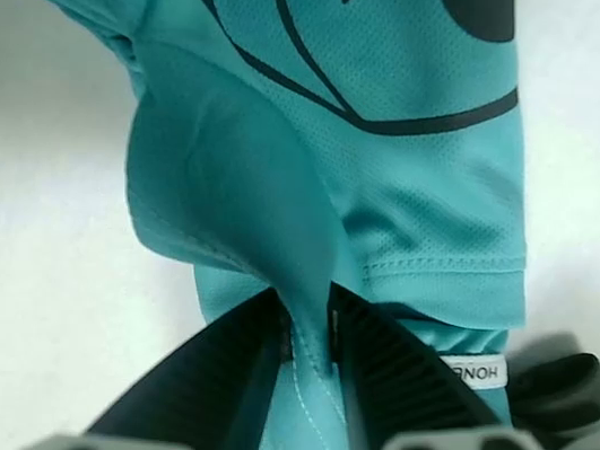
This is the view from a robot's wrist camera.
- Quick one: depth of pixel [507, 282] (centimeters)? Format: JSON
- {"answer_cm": 15.1}
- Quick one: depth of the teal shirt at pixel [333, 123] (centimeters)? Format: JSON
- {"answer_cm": 13.9}
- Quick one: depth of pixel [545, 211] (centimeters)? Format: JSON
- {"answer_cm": 15.9}
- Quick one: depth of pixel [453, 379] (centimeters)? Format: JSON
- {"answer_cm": 9.6}
